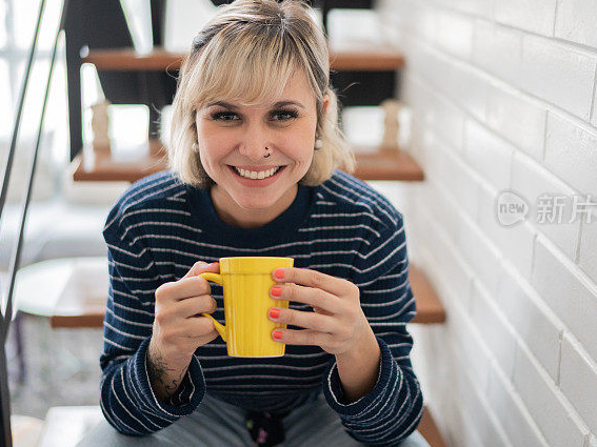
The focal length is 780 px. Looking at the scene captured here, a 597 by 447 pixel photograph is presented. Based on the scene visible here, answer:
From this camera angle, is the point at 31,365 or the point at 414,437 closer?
the point at 414,437

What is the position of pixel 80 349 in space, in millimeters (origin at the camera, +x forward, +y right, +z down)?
(3687, -1020, 591)

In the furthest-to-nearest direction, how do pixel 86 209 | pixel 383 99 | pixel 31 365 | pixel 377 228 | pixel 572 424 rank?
pixel 86 209
pixel 31 365
pixel 383 99
pixel 377 228
pixel 572 424

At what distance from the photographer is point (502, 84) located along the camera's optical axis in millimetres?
1355

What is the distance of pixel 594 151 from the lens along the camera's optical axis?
996 millimetres

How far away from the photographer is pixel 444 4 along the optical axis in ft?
5.65

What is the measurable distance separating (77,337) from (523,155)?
3.03 meters

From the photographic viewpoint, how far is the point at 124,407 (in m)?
1.26

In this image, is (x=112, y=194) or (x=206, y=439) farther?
(x=112, y=194)

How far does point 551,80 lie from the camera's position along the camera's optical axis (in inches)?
44.7

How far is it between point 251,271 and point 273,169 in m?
0.30

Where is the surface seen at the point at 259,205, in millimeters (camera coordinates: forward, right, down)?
(1240, -62, -28)

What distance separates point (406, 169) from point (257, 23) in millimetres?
868

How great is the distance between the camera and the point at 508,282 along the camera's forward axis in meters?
1.35

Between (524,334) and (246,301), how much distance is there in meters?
0.53

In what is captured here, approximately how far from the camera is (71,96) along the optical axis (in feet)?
7.37

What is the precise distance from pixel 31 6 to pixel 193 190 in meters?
4.13

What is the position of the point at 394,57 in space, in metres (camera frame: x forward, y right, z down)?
(2.09, 0.26, -0.45)

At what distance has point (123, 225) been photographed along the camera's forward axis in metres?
1.33

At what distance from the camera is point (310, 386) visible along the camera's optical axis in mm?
1422

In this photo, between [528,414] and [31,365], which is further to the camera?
[31,365]

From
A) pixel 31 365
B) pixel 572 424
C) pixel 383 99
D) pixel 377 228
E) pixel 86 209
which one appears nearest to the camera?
pixel 572 424

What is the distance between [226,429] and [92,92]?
14.2ft
